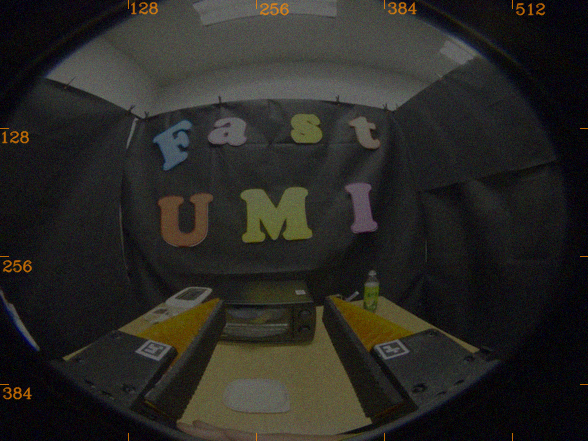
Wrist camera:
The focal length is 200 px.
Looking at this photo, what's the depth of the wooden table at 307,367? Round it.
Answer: 16 inches
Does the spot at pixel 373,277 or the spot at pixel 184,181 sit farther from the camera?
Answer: The spot at pixel 184,181
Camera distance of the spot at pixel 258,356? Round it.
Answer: 18 inches
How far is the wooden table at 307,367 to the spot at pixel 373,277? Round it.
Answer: 18 inches
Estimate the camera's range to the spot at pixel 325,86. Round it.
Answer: 49 inches
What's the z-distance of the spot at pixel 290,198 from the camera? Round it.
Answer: 42 inches
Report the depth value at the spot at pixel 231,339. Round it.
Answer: 20 inches
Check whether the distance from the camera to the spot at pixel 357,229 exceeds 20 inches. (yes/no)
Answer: Yes
